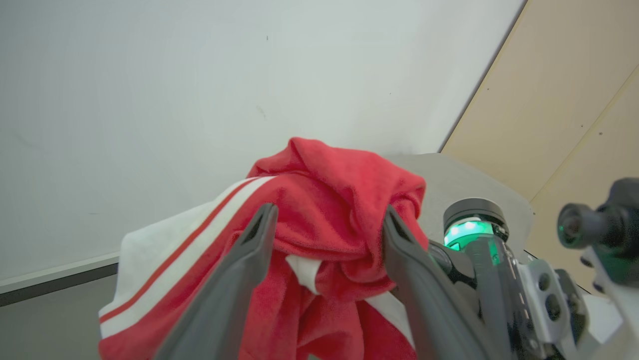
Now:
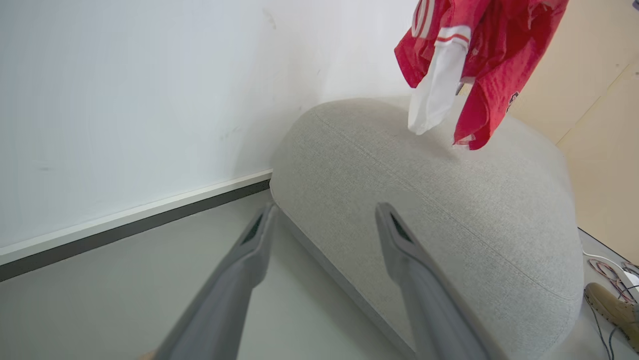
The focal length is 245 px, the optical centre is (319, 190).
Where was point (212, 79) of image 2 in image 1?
[219, 164]
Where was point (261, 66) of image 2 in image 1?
[256, 153]
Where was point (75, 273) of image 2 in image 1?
[101, 305]
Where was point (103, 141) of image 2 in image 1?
[138, 208]
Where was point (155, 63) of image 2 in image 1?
[180, 158]
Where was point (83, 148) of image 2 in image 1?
[125, 212]
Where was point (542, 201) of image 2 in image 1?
hidden
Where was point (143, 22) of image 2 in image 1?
[175, 135]
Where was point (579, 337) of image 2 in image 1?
out of view
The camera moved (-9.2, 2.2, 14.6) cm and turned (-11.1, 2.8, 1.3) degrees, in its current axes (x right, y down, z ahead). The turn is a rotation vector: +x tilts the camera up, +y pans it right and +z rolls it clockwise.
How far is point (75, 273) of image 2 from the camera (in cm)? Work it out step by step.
In image 1: (101, 305)
Lens distortion: too large to triangulate
Depth: about 41.3 cm
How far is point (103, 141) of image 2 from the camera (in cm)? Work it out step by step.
In image 1: (138, 208)
Lens distortion: too large to triangulate
Depth: about 36.4 cm
